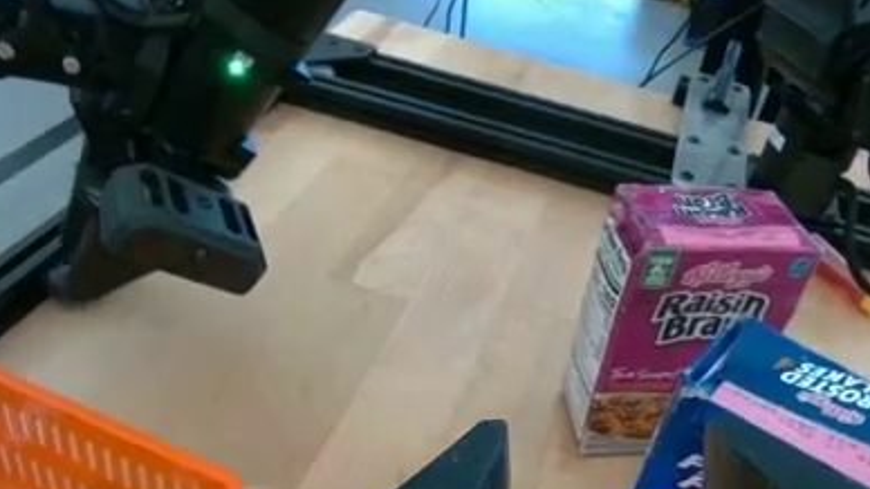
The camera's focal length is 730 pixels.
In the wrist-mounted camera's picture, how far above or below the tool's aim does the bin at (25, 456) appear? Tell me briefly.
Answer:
A correction of 8.0 centimetres down.
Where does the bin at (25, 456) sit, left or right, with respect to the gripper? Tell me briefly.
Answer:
left
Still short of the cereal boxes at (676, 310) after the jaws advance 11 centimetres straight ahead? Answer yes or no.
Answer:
yes
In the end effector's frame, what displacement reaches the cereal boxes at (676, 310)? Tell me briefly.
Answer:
It's 4.3 centimetres right, 3.7 centimetres down and 16.6 centimetres forward.
